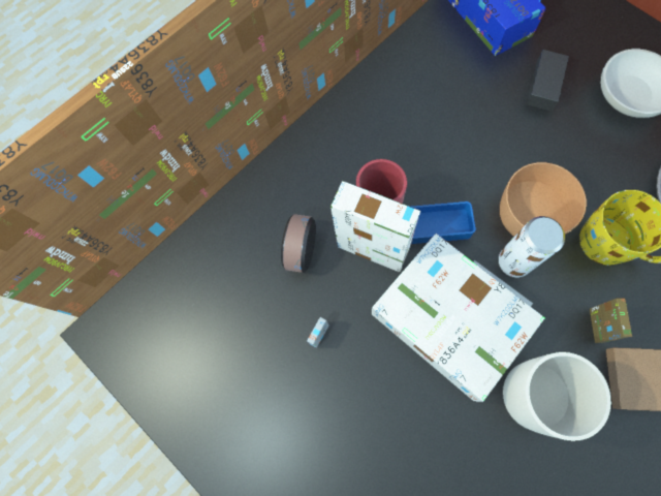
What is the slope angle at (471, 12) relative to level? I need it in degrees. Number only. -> 90
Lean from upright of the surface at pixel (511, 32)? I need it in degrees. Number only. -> 1
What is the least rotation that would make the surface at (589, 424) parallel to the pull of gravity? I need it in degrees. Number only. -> 0
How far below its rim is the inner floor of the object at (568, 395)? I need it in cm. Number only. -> 10.8
